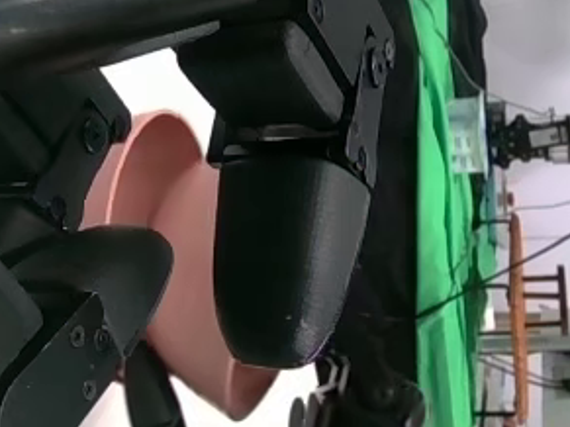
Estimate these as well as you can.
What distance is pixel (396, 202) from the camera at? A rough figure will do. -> 110 cm.
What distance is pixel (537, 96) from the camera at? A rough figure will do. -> 265 cm.
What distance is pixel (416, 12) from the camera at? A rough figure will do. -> 107 cm.
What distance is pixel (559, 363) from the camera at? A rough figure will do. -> 185 cm.
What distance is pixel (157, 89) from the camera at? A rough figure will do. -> 49 cm.
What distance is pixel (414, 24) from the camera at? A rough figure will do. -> 105 cm.
